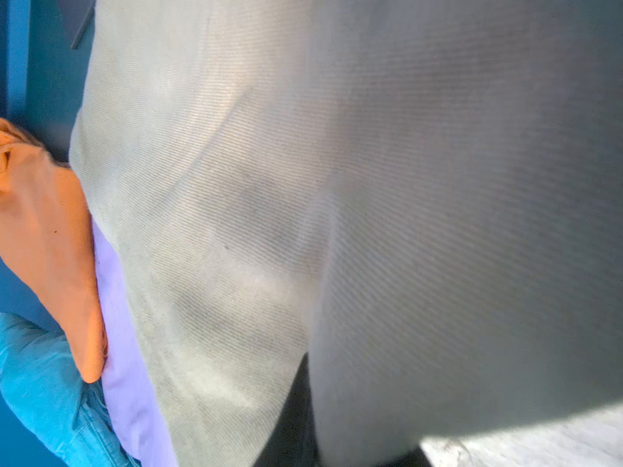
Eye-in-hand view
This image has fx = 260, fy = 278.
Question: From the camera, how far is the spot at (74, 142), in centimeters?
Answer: The depth is 21.2 centimeters.

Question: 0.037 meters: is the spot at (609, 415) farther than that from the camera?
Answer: yes

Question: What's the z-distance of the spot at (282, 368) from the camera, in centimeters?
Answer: Around 10.2 centimeters.

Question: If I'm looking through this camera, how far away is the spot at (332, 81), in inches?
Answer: It's roughly 3.3 inches from the lens.

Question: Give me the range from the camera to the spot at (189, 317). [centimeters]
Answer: About 12.3 centimeters from the camera.

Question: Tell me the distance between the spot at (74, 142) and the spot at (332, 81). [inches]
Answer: 9.0 inches or so.

